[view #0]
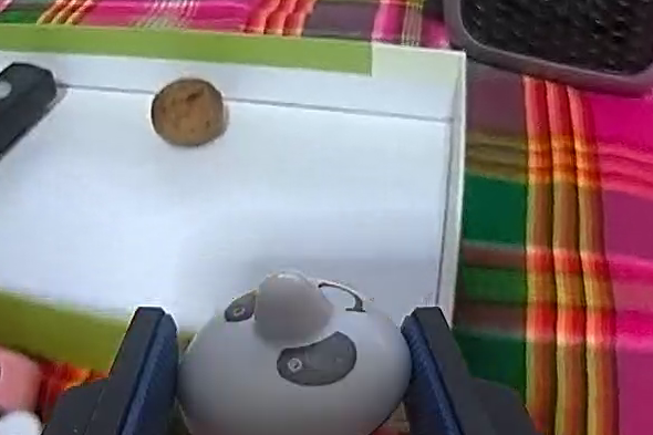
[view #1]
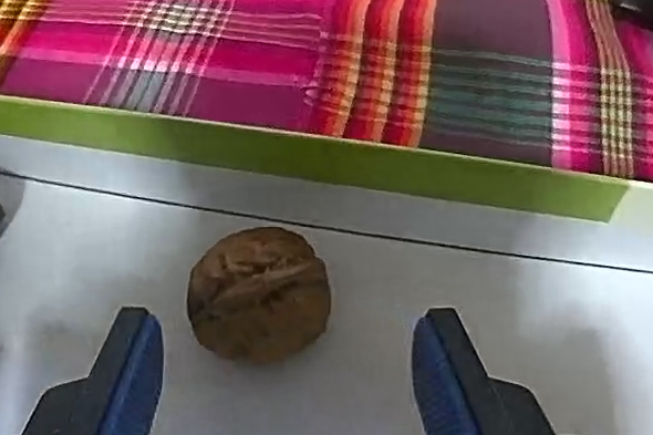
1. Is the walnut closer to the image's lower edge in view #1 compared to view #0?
Yes
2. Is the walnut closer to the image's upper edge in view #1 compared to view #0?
No
